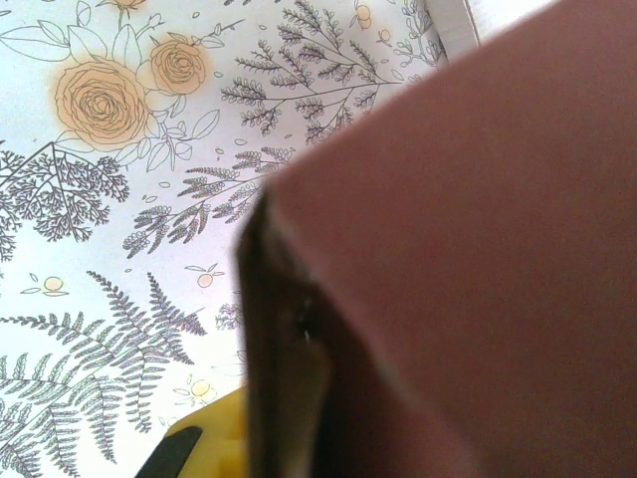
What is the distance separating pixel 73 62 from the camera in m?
0.178

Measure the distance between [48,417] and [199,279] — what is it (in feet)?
0.334

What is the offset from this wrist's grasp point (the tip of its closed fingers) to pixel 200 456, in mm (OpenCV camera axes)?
(-20, -2, -37)

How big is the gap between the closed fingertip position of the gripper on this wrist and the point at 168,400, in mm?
172

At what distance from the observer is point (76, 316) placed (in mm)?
196

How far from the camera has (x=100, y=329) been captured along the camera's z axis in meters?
0.202

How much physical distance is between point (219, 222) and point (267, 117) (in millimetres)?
67

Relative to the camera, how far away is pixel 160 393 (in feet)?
0.731

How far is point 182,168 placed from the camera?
0.682 ft

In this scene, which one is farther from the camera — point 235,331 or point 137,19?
point 235,331

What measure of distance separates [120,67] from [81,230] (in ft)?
0.270

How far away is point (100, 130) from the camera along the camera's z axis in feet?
0.615

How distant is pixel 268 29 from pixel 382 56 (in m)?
0.079

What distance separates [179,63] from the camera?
0.651 feet

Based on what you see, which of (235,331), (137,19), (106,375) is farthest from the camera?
(235,331)

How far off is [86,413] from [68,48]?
18.4 centimetres

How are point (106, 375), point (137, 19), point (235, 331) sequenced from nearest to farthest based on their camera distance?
point (137, 19), point (106, 375), point (235, 331)

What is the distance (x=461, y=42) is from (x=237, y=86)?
15.2 cm

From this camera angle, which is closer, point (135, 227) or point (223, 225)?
point (135, 227)

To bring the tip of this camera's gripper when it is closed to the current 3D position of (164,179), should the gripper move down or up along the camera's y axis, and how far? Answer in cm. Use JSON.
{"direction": "up", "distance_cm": 6.6}

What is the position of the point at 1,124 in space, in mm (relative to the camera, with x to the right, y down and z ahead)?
(-142, -51, 170)

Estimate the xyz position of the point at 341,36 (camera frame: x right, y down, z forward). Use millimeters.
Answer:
(12, -125, 237)

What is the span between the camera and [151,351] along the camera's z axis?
8.52 inches

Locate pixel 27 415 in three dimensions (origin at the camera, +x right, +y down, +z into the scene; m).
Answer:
(-0.148, 0.089, 0.194)

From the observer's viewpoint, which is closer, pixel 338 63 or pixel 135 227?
pixel 135 227

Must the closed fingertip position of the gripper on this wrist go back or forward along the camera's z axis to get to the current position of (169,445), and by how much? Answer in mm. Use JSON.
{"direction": "back", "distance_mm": 35}

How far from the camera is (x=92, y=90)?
18.3cm
